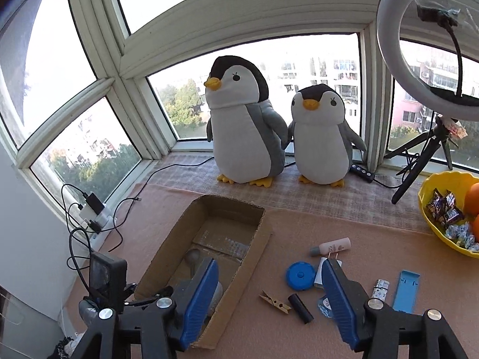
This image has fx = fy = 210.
[request] Ignore everything else; how wide is the blue round tape measure seen at (301,274), in cm?
[reply] roughly 4.9 cm
[request] How far into the scene is the cardboard box seen at (230,230), counting from the camera, in cm?
[reply] roughly 43.0 cm
